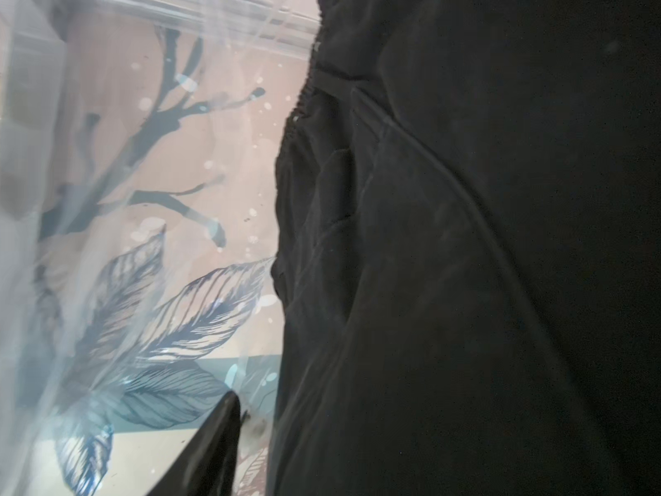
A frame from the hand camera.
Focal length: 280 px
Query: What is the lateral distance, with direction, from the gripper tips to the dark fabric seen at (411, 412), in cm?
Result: right: 2.6 cm
